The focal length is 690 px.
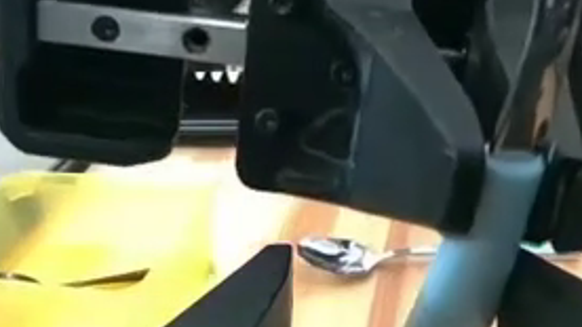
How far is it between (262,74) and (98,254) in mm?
463

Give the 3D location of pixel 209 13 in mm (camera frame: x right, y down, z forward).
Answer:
(-18, -35, 158)

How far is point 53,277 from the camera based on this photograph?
0.55 meters

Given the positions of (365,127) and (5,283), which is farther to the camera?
(5,283)

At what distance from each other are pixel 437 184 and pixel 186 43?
83mm

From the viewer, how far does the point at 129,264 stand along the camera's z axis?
0.55 meters

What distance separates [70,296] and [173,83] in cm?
31.8

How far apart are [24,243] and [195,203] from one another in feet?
0.52

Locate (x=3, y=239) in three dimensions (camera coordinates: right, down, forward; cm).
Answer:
(-22.7, 6.0, 55.6)

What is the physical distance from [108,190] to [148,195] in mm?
35

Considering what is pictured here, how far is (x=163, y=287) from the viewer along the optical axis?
1.481 ft

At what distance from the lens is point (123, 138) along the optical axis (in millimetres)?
162

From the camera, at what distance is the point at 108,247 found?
22.47 inches

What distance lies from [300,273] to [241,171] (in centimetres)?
37.1

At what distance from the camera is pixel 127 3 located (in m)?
0.15

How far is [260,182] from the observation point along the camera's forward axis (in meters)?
0.15

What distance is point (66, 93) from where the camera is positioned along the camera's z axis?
15.9cm

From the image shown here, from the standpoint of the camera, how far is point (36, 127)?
0.517ft

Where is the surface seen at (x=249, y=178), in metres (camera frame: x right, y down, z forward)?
(-0.009, 0.003, 0.148)
